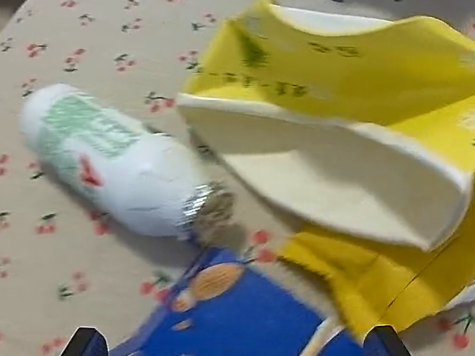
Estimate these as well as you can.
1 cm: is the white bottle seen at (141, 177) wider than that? yes
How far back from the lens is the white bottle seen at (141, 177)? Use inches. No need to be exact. around 6 in
